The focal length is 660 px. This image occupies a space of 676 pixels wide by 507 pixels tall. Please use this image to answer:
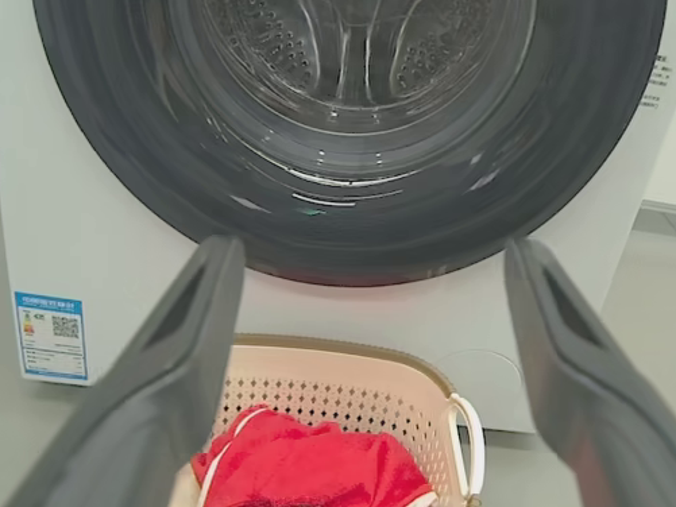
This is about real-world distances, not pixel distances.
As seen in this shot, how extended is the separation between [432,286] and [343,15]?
0.869ft

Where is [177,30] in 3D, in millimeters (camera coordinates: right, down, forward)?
(-116, -163, 479)

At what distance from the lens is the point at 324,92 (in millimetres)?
528

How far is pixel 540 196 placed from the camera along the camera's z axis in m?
0.504

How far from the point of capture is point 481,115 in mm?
503

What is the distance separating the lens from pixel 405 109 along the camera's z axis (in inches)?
20.81

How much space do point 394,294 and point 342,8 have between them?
0.885ft

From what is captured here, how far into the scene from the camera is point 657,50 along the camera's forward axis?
0.439m

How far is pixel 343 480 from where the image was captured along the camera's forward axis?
54.4cm

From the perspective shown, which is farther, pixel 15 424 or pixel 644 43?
pixel 15 424

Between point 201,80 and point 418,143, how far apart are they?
17.6 cm

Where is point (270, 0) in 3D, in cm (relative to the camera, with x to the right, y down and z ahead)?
(-5.0, -19.3, 49.4)

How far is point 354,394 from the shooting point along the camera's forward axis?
0.613 m

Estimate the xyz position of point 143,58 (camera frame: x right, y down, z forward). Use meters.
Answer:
(-0.138, -0.140, 0.474)

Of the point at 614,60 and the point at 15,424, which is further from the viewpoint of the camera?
the point at 15,424

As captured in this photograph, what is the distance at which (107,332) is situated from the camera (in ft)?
2.107

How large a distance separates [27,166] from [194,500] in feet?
0.986

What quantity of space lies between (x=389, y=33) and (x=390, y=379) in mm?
304

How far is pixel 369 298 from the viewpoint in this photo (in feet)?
2.083

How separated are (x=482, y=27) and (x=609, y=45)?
0.307 ft
